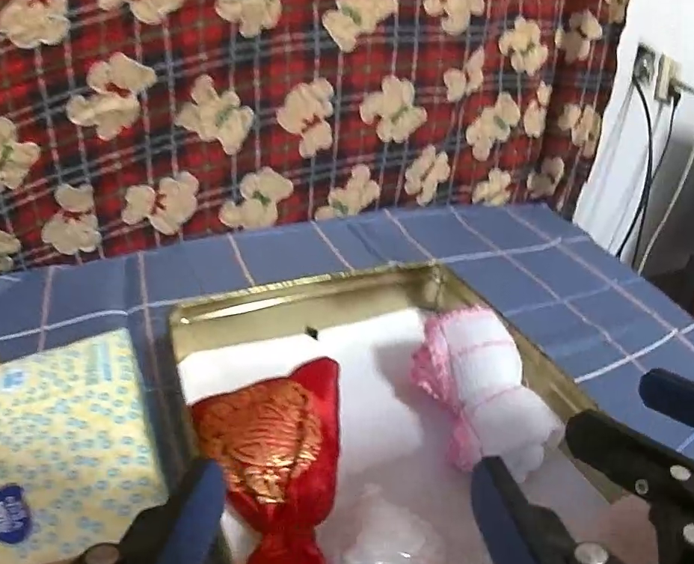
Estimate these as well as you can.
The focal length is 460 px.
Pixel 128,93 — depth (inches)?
13.1
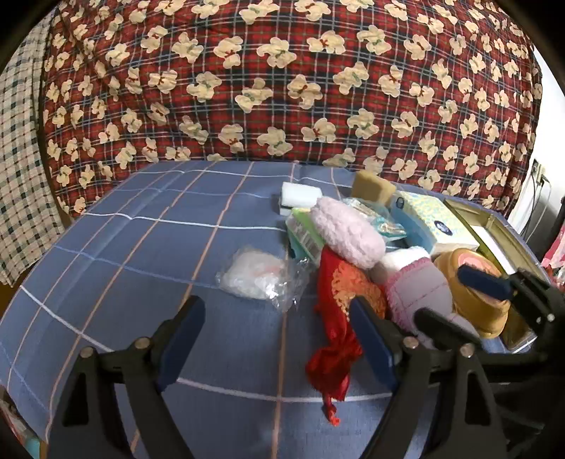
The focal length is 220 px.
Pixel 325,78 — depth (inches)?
13.2
